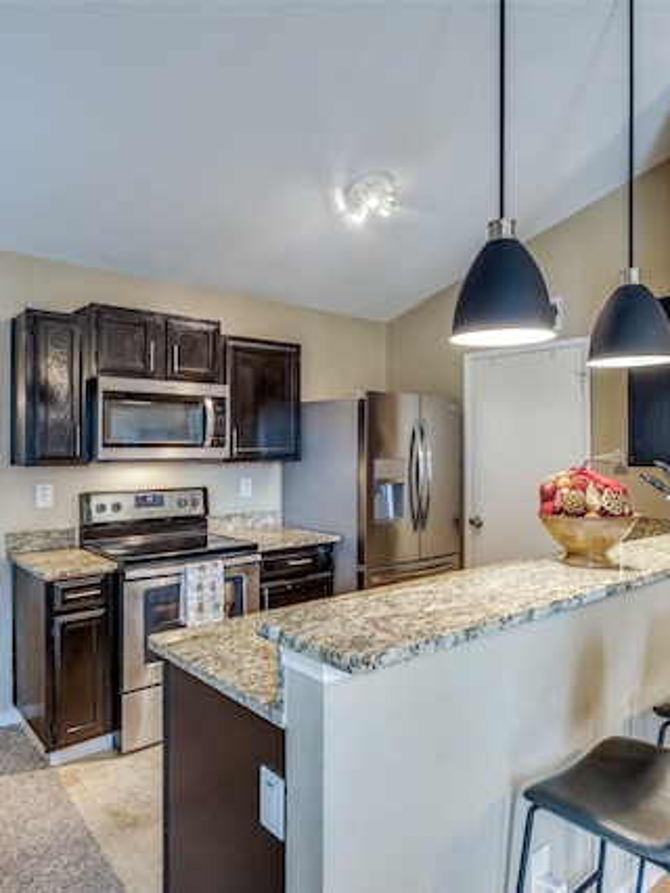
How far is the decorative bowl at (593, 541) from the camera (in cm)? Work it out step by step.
Edges: (539, 520), (635, 522)
True span ≈ 28.6 cm
Apparent span = sqrt((635 - 539)^2 + (522 - 520)^2) = 96 px
Focal length ≈ 640 px
Distance = focal length * true span / apparent span = 640 * 28.6 / 96 = 190.7 cm
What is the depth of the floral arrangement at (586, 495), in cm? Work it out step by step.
Edges: (538, 492), (628, 492)
True span ≈ 27.4 cm
Apparent span = 628 - 538 = 90 px
Distance = focal length * true span / apparent span = 640 * 27.4 / 90 = 194.8 cm
